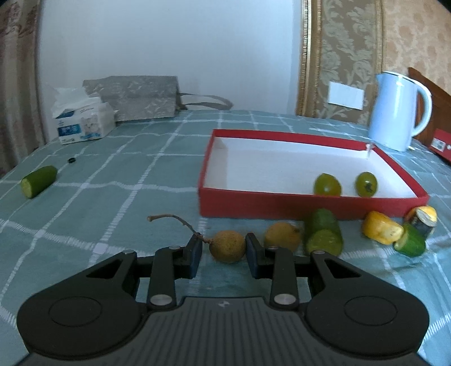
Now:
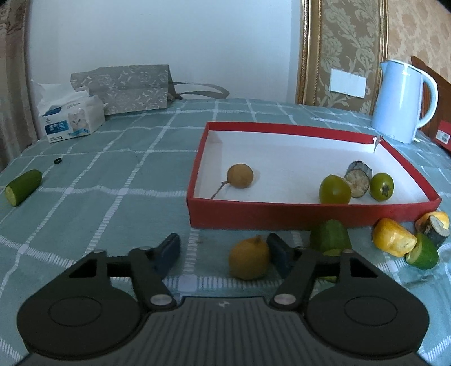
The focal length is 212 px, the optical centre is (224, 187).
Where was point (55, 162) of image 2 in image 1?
[69, 161]
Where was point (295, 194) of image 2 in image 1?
[292, 192]
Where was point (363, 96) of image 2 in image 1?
[360, 107]
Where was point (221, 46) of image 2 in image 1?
[226, 59]
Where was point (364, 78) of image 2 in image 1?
[362, 90]
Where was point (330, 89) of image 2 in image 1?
[329, 101]
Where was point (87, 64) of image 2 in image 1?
[96, 72]
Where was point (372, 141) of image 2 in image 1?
[365, 148]
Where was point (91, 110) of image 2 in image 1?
[103, 115]
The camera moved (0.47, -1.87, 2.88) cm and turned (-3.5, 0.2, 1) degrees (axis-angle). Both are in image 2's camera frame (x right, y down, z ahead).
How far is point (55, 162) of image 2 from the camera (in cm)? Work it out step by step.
Same point in image 1: (69, 161)
Lens distortion: too large to triangulate
Depth by eye ≈ 27.3 cm
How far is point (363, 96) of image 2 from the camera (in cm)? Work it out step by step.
Same point in image 1: (360, 107)
Lens distortion: too large to triangulate
Depth by eye ≈ 65.4 cm
